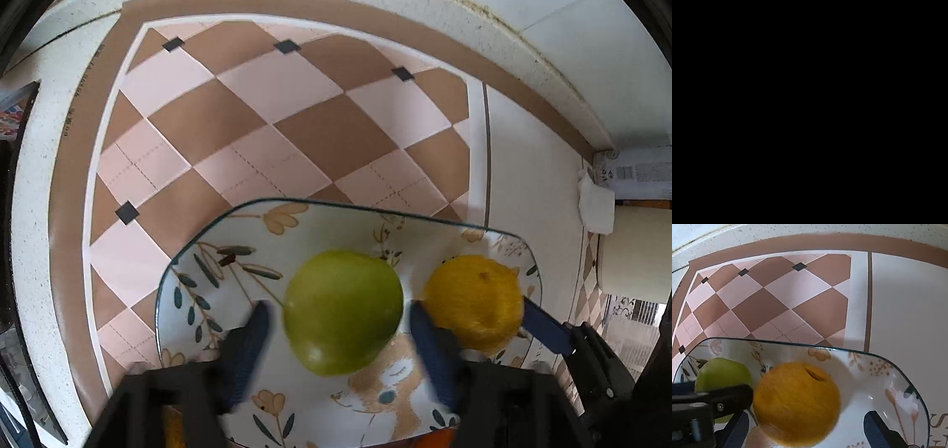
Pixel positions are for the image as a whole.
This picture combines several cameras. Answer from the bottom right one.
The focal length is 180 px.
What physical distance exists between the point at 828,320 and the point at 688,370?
0.172 meters

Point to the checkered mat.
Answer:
(775, 297)

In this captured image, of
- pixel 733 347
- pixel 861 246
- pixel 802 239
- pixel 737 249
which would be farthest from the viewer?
pixel 737 249

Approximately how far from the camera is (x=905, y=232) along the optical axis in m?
0.175

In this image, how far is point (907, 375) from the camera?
142mm

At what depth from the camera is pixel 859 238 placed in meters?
0.200

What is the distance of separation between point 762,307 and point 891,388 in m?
0.157

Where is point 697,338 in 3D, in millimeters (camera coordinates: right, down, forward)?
(-157, -3, 212)

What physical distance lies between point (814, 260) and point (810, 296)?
0.173 feet

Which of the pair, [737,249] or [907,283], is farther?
[737,249]

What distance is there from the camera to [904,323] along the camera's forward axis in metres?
0.158

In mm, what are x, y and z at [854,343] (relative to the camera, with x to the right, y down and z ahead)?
(41, 6, 162)

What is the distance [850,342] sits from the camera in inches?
6.43

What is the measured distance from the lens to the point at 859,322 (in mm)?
167

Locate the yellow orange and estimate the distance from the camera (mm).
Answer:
(797, 404), 101 mm

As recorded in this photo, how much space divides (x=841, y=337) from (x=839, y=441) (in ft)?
0.311

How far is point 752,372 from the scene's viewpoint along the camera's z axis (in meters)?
0.164

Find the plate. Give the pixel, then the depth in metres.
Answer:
[898,377], 0.119 metres

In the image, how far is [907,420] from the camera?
0.368 ft
